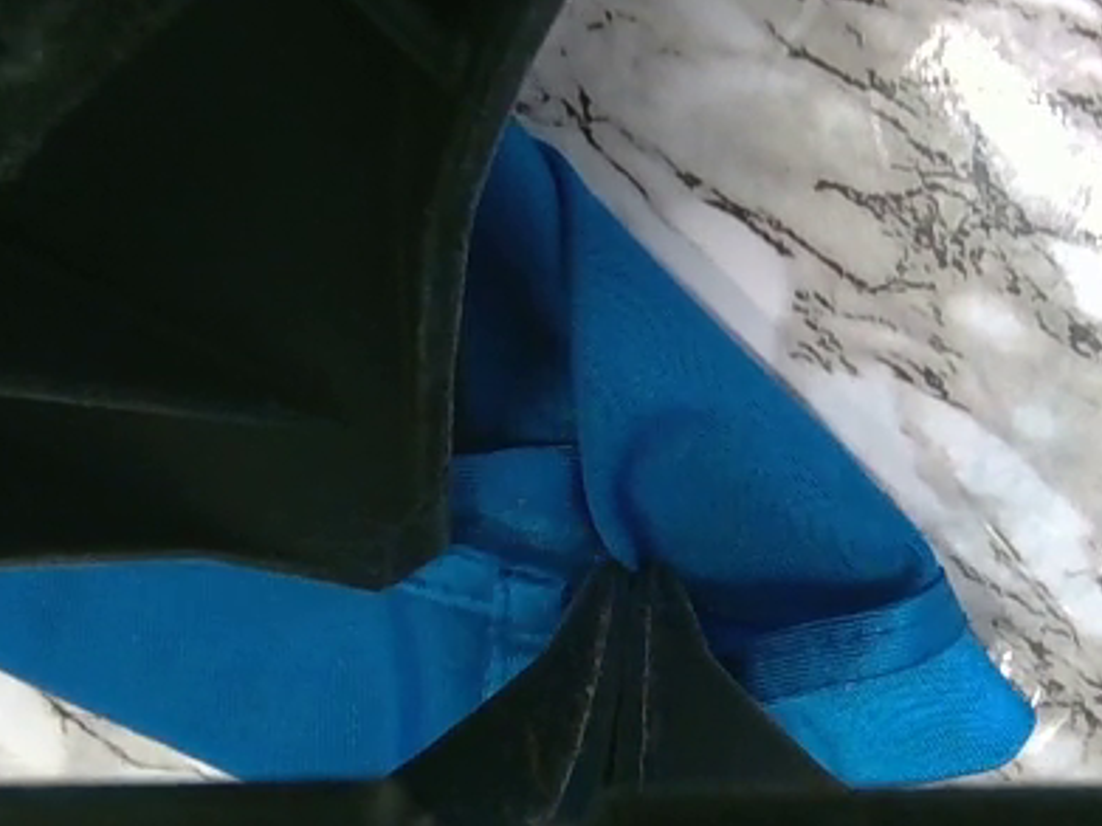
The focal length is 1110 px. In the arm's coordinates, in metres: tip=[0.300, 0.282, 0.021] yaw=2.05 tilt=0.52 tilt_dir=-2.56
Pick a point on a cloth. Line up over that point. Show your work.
Cloth: pixel (621, 429)
Where the gripper would land: (640, 570)
Gap right in the picture ≈ -0.001 m
Gap up in the picture ≈ 0.024 m
Picture right, in the arm's axes = (cos(yaw), sin(yaw)) = (cos(2.05), sin(2.05)) = (-0.461, 0.887)
Picture up, in the arm's axes = (-sin(yaw), cos(yaw)) = (-0.887, -0.461)
Move = gap right · picture right + gap up · picture up = -0.001 · (-0.461, 0.887) + 0.024 · (-0.887, -0.461) = (-0.021, -0.012) m
Target = tip + move = (0.300, 0.282) + (-0.021, -0.012) = (0.279, 0.270) m
Length of the move = √((-0.021)² + (-0.012)²) = 0.024 m
Lined up before moving (within 0.02 m)? 0.024 ≥ 0.02, so no
